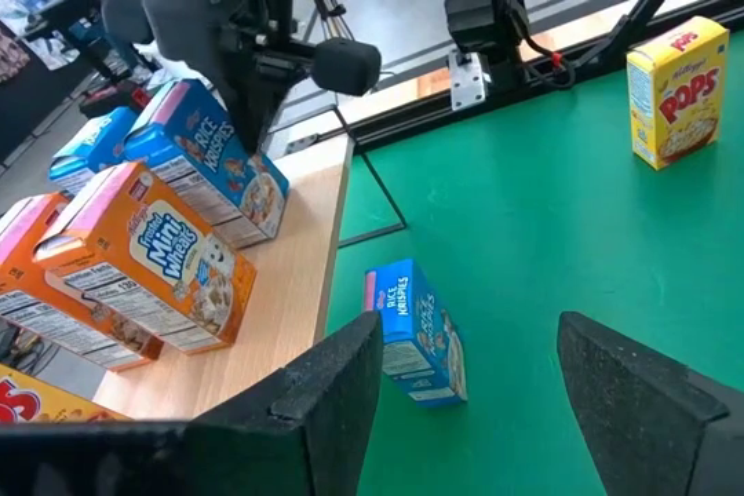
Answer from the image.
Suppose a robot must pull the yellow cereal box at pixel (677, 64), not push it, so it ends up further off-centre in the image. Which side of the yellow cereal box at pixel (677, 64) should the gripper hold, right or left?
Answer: right
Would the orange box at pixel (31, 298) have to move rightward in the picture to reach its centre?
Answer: yes
